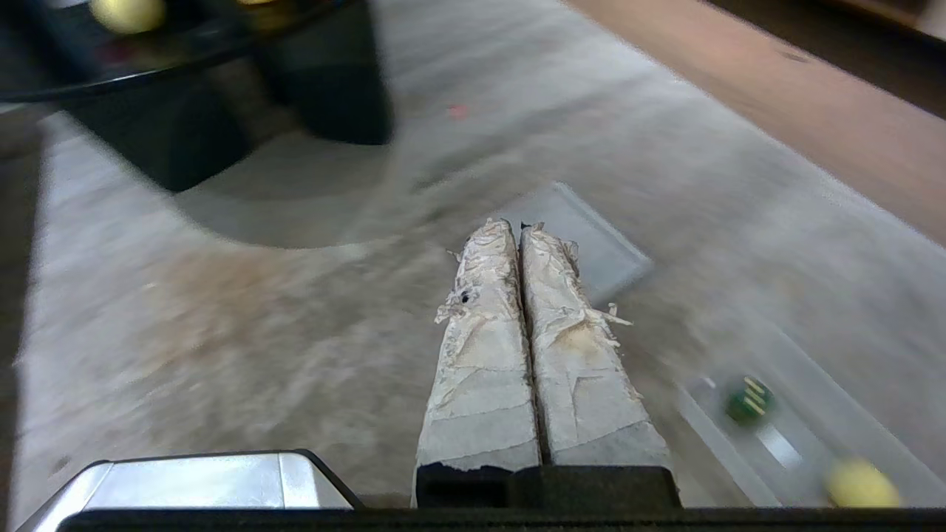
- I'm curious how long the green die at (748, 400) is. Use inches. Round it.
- It's 3 in long.
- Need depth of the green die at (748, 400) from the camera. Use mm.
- The camera is 640 mm from the green die at (748, 400).
